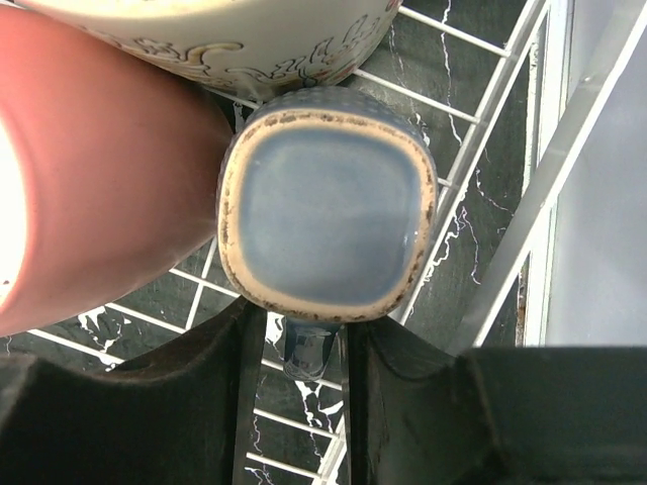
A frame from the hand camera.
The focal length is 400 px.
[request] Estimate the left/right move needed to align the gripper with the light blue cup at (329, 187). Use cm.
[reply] 0.9 centimetres right
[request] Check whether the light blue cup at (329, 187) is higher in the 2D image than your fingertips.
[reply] yes
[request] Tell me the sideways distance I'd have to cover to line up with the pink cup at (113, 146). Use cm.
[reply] 3.5 centimetres left
